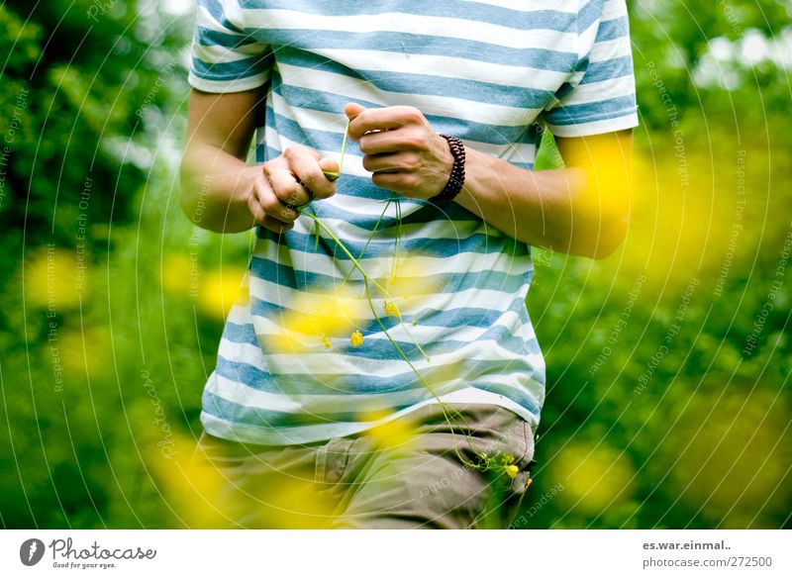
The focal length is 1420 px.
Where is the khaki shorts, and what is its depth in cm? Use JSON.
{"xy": [377, 475], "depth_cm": 145.1}
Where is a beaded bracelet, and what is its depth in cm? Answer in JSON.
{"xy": [455, 170], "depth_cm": 145.9}
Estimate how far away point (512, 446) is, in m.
1.490
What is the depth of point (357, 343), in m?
1.459
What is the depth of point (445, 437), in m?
1.449
